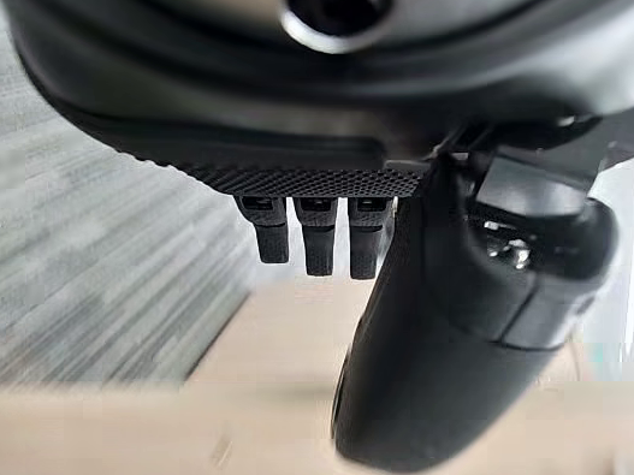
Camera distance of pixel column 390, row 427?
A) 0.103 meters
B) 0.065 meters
B
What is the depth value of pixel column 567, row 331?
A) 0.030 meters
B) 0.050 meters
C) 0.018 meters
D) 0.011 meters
B
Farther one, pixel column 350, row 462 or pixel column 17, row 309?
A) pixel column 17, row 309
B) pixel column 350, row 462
A
